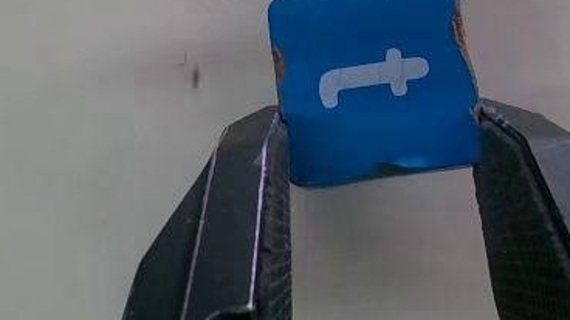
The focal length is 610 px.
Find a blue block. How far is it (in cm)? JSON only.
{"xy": [375, 79], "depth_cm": 9.9}
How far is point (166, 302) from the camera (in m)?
0.061
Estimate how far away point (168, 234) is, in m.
0.067
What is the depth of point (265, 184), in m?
0.074
